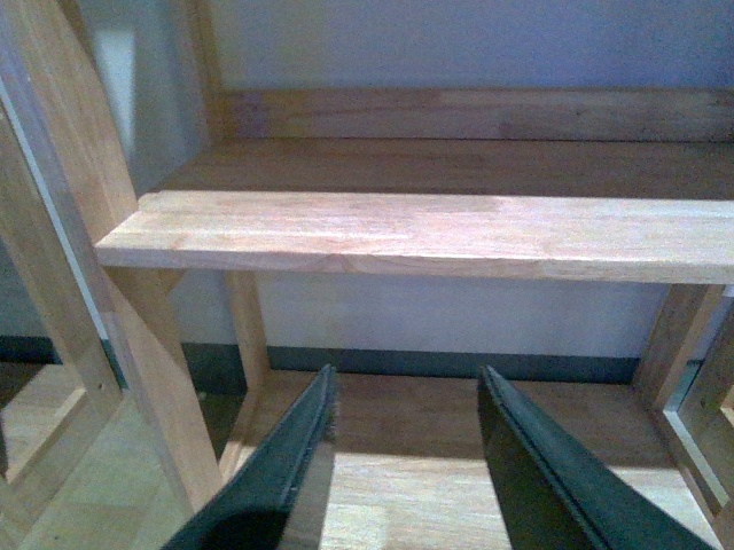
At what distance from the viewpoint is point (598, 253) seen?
31.0 cm

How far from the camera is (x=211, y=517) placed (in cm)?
6.7

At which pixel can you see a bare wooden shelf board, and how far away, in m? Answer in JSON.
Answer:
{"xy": [424, 236], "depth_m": 0.330}

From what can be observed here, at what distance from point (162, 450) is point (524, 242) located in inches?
14.65

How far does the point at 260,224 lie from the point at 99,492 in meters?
0.595

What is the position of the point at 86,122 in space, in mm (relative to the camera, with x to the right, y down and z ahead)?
(-186, -105, 301)

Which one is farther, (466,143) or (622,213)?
(466,143)

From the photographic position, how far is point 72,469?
723 mm

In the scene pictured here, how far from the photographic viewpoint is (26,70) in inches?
10.10

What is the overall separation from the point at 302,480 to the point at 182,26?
54.7 cm

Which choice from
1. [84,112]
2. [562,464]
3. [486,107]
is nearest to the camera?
[562,464]

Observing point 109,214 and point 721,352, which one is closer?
point 109,214

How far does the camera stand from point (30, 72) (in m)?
0.258

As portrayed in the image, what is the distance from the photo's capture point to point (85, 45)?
0.965 feet

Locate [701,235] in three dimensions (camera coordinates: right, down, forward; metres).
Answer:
(0.244, -0.033, 0.331)

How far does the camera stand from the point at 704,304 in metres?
0.604

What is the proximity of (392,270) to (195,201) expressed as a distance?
19.3 centimetres

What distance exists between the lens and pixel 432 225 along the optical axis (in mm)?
346
